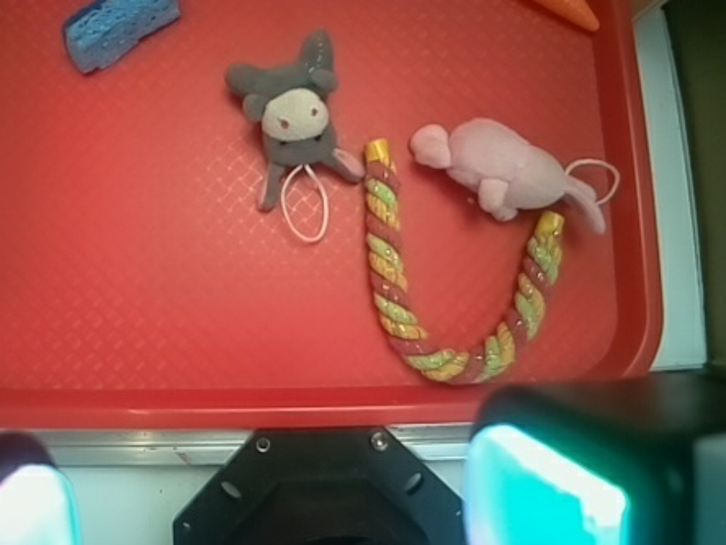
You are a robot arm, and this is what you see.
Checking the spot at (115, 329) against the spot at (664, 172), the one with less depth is the spot at (115, 329).
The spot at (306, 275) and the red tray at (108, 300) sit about 10.6 cm from each other.
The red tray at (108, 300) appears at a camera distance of 26.9 cm.
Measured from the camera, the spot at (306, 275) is 28.8 cm away.
